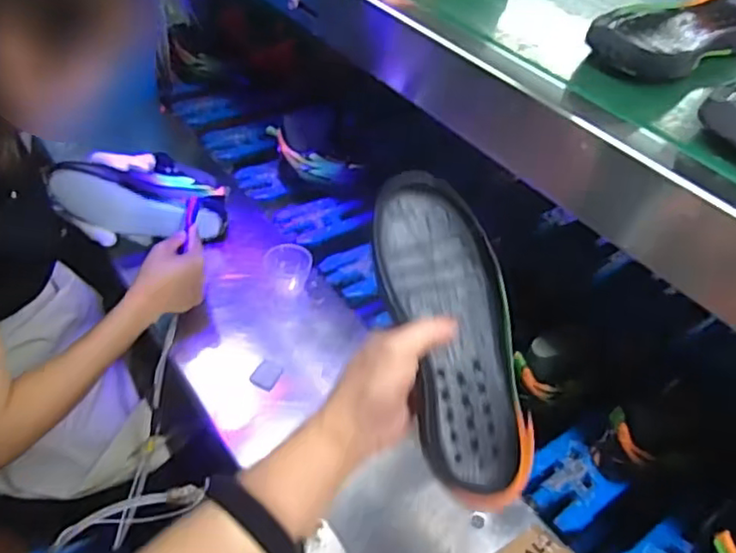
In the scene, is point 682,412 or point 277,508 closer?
point 277,508

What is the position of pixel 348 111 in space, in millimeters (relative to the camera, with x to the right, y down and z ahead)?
(-34, -295, 1105)

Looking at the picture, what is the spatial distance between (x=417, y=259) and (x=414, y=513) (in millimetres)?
311

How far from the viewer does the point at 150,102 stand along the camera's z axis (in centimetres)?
122.9

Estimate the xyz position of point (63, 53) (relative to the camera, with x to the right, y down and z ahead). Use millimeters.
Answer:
(-296, -217, 602)

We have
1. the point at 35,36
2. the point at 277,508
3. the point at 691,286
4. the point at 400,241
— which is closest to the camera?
the point at 277,508

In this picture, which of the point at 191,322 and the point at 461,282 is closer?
the point at 461,282

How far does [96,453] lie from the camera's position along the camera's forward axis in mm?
831

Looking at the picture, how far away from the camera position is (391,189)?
492mm

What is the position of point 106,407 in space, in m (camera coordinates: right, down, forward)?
(-0.371, 0.186, 0.881)

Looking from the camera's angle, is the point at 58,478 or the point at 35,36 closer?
the point at 35,36

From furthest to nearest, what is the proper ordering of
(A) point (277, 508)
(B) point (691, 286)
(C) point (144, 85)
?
(C) point (144, 85), (B) point (691, 286), (A) point (277, 508)

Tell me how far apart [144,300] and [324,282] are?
0.942 feet

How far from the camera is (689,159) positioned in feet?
1.60

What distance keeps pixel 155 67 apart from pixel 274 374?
752mm

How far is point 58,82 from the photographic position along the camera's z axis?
0.61 m

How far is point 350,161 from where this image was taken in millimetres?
1128

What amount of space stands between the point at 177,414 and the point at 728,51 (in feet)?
2.62

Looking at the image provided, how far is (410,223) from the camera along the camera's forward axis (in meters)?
0.50

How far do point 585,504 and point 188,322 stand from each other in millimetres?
555

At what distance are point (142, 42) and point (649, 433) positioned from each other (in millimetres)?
1060

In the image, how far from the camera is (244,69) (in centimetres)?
141.6

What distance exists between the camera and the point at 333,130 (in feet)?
3.59
